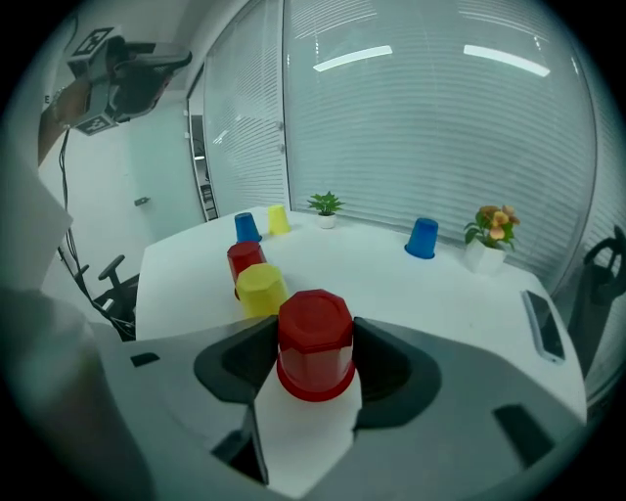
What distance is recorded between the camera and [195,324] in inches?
6.54

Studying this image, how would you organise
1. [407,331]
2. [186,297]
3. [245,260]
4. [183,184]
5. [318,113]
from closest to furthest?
[407,331], [245,260], [186,297], [318,113], [183,184]

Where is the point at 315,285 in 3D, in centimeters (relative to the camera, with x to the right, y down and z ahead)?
(0.1, 6.0, 24.0)

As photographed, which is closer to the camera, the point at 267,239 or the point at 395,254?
the point at 395,254

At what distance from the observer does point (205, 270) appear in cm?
28.1

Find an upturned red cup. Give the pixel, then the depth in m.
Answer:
[316, 342], 0.070 m

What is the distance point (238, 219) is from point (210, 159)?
4.161 feet

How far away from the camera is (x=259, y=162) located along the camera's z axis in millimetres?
676

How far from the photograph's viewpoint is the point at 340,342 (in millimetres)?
72

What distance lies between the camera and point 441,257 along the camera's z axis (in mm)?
278

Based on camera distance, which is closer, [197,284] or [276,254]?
[197,284]

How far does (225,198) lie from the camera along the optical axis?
1111mm

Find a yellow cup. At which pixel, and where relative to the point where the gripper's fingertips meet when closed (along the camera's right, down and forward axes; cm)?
(259, 289), offset (-4.3, -1.6, 2.2)

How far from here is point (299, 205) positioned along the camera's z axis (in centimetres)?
63.8

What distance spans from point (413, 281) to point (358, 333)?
209 mm

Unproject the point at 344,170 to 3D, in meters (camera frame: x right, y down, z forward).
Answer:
(0.099, -0.259, 0.451)

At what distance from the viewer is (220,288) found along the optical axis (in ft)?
0.774

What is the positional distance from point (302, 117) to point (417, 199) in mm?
489

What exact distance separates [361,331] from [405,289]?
18.4cm
